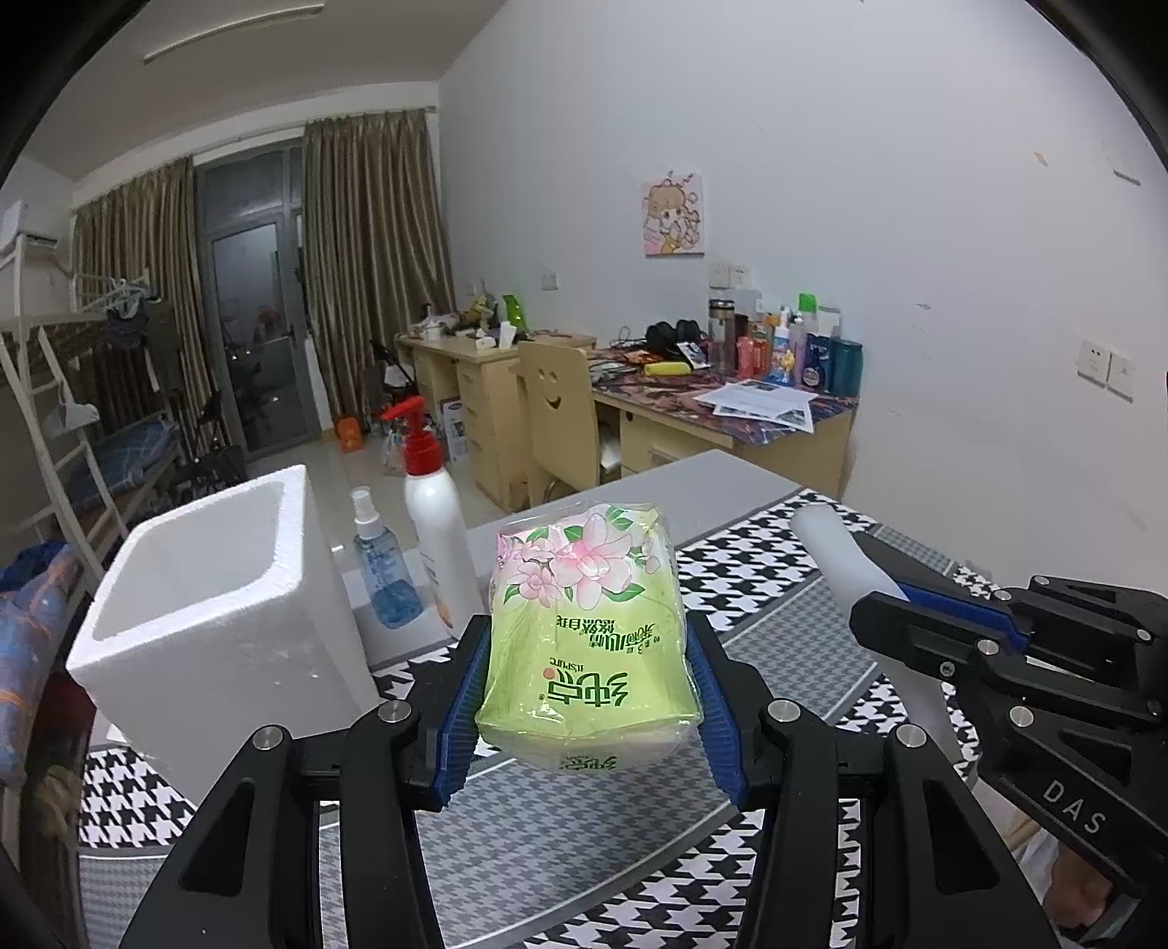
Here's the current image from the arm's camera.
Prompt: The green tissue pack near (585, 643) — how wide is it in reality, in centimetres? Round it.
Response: The real-world width of the green tissue pack near (585, 643) is close to 5 centimetres.

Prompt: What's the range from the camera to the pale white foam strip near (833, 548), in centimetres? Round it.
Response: The camera is separated from the pale white foam strip near (833, 548) by 14 centimetres.

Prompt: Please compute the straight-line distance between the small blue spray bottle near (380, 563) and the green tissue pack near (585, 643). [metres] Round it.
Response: The small blue spray bottle near (380, 563) and the green tissue pack near (585, 643) sit about 0.30 metres from each other.

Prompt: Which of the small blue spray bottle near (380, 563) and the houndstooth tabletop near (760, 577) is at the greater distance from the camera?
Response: Between the houndstooth tabletop near (760, 577) and the small blue spray bottle near (380, 563), the one that lies farther from the camera is the houndstooth tabletop.

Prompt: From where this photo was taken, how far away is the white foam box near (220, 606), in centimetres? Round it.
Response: In camera coordinates, the white foam box near (220, 606) has a depth of 15 centimetres.

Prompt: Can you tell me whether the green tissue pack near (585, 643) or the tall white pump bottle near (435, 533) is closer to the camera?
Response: For the green tissue pack near (585, 643) versus the tall white pump bottle near (435, 533), closer to the camera is the green tissue pack.

